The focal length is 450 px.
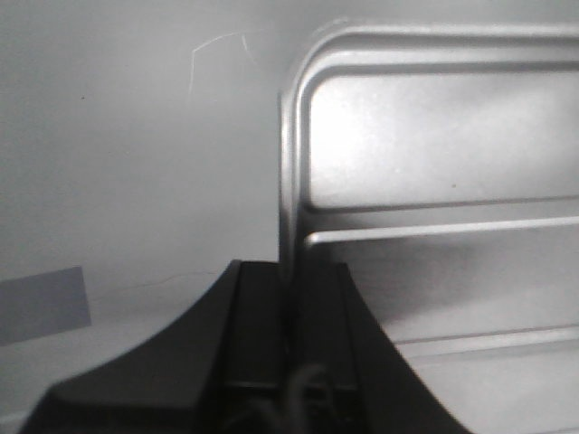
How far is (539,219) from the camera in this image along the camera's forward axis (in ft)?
0.46

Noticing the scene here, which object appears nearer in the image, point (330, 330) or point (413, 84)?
point (330, 330)

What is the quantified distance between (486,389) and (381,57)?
0.511 feet

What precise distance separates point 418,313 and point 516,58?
0.267 feet

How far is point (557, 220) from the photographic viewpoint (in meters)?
0.14

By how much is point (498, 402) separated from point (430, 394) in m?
0.16

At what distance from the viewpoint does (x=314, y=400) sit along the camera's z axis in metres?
0.07

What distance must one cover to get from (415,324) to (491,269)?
30 mm

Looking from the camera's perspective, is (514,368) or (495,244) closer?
(495,244)

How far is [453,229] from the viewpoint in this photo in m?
0.13

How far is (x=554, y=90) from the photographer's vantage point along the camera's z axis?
0.439 feet

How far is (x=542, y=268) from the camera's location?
14.6cm

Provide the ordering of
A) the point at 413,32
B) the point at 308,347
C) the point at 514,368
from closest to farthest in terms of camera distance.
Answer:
the point at 308,347 → the point at 413,32 → the point at 514,368

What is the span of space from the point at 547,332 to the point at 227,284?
0.12m

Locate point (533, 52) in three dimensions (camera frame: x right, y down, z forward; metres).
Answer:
(0.071, -0.041, 0.127)

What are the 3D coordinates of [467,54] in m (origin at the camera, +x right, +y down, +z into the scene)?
(0.053, -0.040, 0.126)

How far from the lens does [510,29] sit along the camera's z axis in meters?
0.12

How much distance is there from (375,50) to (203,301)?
7.8cm

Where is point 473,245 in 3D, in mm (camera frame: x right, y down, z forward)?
(60, 15, 139)

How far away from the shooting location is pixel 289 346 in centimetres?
8.9

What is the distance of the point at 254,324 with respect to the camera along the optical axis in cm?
9.2

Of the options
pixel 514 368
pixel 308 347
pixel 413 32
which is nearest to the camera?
pixel 308 347
